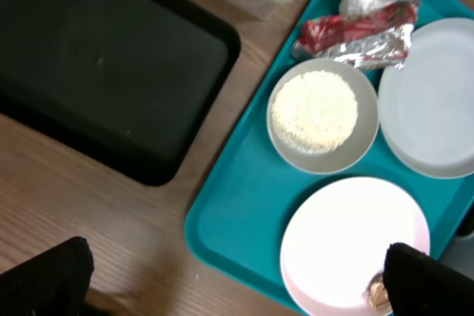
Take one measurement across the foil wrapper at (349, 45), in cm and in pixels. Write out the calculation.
Physical span ≈ 12.3 cm
Opposite edges: (293, 56), (411, 33)
Span in the image = √((411 - 293)² + (56 - 33)²) = 120 px
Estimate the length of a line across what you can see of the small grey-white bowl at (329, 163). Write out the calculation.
Physical span ≈ 12.4 cm
Opposite edges: (322, 59), (322, 173)
Span in the image = 173 - 59 = 114 px
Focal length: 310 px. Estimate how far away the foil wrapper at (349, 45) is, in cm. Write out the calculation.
Depth = focal length × physical span / span in the image = 310 × 12.3 / 120 = 31.8 cm
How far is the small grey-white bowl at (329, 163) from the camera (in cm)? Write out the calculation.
Depth = focal length × physical span / span in the image = 310 × 12.4 / 114 = 33.7 cm
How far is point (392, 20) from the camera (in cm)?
31.1
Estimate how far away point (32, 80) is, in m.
0.337
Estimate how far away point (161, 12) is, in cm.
34.0
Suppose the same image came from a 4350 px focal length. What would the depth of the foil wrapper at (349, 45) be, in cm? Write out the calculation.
Depth = focal length × physical span / span in the image = 4350 × 12.3 / 120 = 445.9 cm
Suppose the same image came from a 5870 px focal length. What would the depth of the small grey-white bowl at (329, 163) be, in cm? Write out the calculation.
Depth = focal length × physical span / span in the image = 5870 × 12.4 / 114 = 638.5 cm
